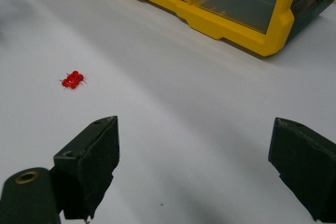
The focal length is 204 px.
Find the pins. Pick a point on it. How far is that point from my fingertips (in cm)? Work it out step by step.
Where the fingertips would meet: pixel (190, 123), depth ~ 11.2 cm
Pins: pixel (73, 79), depth ~ 23.5 cm
Forward = object depth - fingertip depth = 23.5 - 11.2 = 12.3 cm
Right of the fingertips ~ -12.6 cm
Down from the fingertips ~ -4.4 cm
Total distance = sqrt(forward**2 + right**2 + down**2) = sqrt(12.3**2 + (-12.6)**2 + (-4.4)**2) = 18.1 cm
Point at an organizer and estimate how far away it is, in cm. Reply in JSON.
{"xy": [237, 18], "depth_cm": 24.1}
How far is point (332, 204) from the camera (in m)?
0.07
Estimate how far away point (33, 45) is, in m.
0.30
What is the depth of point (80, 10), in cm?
35.2
